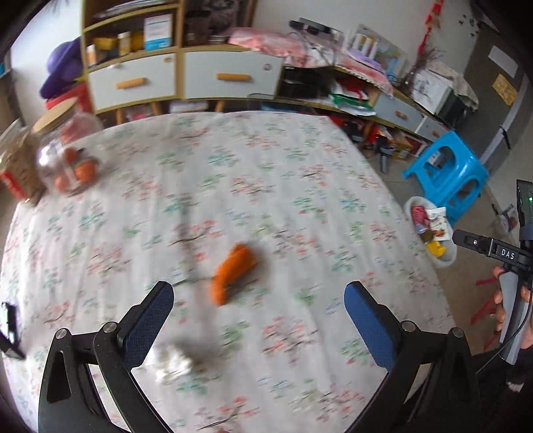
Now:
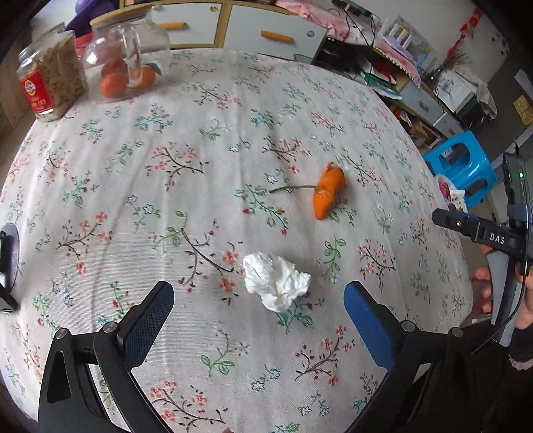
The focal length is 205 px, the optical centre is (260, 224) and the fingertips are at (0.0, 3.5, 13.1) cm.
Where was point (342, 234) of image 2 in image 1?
[246, 317]
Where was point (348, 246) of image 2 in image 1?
[252, 328]
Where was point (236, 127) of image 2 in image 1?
[152, 220]
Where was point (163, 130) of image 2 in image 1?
[100, 229]
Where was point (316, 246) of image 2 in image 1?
[215, 332]
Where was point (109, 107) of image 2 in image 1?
[65, 202]
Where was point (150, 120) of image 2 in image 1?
[91, 219]
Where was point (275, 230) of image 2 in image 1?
[174, 320]
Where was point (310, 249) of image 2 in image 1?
[208, 335]
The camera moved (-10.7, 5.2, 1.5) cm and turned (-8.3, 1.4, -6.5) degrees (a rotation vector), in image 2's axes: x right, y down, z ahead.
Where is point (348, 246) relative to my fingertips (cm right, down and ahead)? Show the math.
Same point in image 1: (252, 328)
Lens distortion: too large to triangulate
Estimated depth ≈ 18.0 cm
Right of the camera ≈ 8.3 cm
Down from the camera ≈ 2.1 cm
Offset = (right, down, depth) - fingertips = (8.3, 2.1, 18.0) - (0.0, 3.5, 13.1) = (8.3, -1.4, 4.9) cm
Between the fingers? no
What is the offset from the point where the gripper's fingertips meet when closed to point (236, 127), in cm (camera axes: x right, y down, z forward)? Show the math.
Same point in image 1: (152, 220)
Lens distortion: too large to triangulate
Estimated depth ≈ 20.0 cm
Right of the camera ≈ -2.6 cm
Down from the camera ≈ -10.3 cm
Offset = (right, down, depth) - fingertips = (-2.6, -10.3, 20.0) - (0.0, 3.5, 13.1) = (-2.6, -13.8, 6.9) cm
Between the fingers? no
